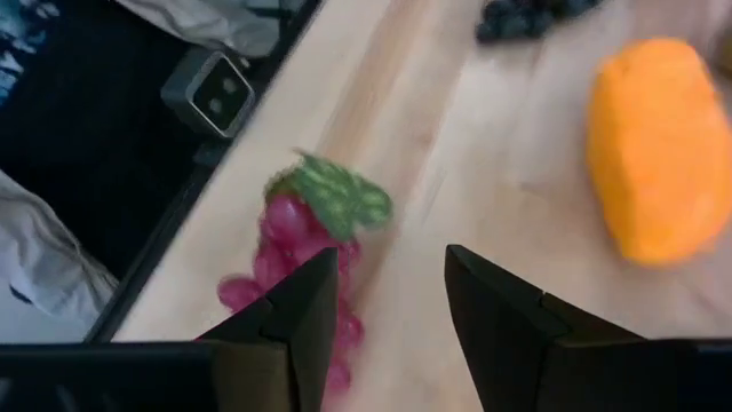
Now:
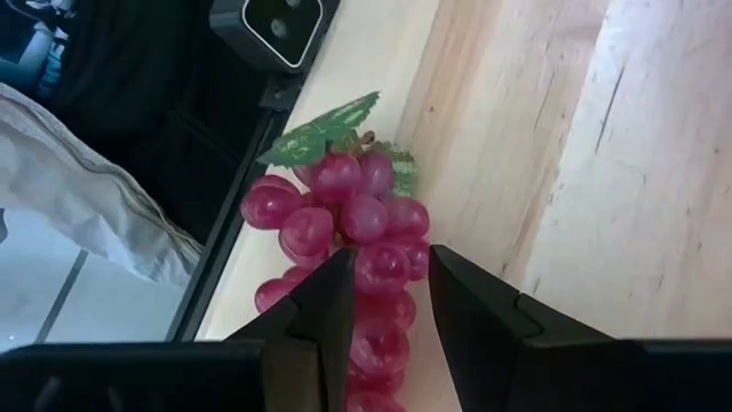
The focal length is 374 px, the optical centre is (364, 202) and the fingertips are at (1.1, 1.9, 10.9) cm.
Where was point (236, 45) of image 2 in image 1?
[180, 114]
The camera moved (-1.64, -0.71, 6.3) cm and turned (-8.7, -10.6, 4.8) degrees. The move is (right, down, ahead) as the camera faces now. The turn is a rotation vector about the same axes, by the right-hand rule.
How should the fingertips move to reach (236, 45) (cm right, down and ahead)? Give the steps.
Match in image 1: (180, 114)
Lens distortion: small
With the camera's turn undone = (180, 114) rotated by (8.7, 10.6, -4.8) degrees = (245, 73)
Shift in y = 73 - 45 = 28 px
Pixels from centre = 73 - 202 = -129 px
Depth = (focal length * move down - pixels from centre * move ahead) / shift = (374 * (-0.71) - (-129) * 6.3) / 28 = (-265.54 - (-812.7)) / 28 = 547.16 / 28 = 19.5 cm
Right of the camera = (x - centre x) * depth / focal length = (236 - 364) * 19.5 / 374 = -6.7 cm
Down from the camera = (y - centre y) * depth / focal length = (45 - 202) * 19.5 / 374 = -8.2 cm
Offset = (right, down, depth) - fingertips = (-6.7, -8.2, 19.5) - (1.1, 1.9, 10.9) = (-7.8, -10.1, 8.6) cm
Between the fingers? no
